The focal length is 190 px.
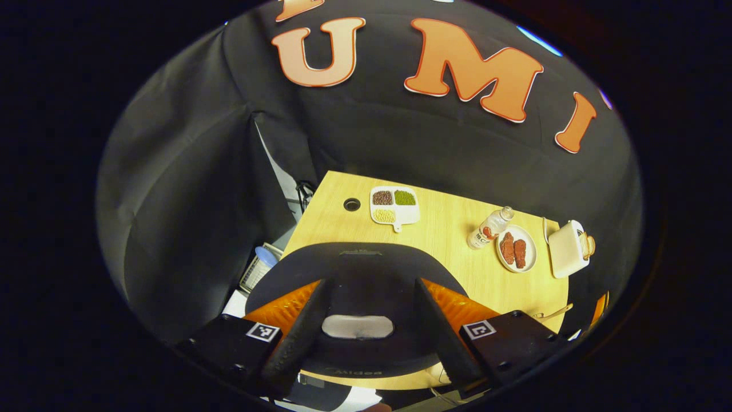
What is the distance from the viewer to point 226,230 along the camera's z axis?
2.259 ft

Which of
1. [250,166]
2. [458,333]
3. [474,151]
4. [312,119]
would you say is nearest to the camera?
[458,333]

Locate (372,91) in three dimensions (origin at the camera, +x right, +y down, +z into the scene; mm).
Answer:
(20, -379, 419)

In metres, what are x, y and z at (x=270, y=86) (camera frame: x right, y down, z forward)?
(-0.369, -0.542, 0.478)

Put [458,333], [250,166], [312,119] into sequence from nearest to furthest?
1. [458,333]
2. [312,119]
3. [250,166]

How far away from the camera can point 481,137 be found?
427mm

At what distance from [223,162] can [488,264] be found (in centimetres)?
104.5

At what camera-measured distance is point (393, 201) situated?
0.614 m

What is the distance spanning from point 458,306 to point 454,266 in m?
0.438

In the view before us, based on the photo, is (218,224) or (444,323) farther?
(218,224)

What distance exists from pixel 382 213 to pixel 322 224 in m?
0.191

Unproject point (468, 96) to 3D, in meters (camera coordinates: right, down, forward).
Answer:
(0.262, -0.329, 0.328)

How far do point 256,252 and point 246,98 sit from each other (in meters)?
1.004

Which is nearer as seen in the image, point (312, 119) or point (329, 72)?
point (329, 72)

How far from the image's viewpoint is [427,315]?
0.326 ft

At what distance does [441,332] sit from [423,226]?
0.505m

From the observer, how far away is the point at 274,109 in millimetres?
588

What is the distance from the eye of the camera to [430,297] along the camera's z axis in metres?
0.108

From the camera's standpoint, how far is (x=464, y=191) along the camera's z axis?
654 mm

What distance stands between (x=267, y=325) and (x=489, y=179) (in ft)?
2.397

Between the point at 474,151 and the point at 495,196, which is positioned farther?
the point at 495,196

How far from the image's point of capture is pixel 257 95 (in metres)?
0.509

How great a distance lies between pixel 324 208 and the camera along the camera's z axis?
1.972 feet
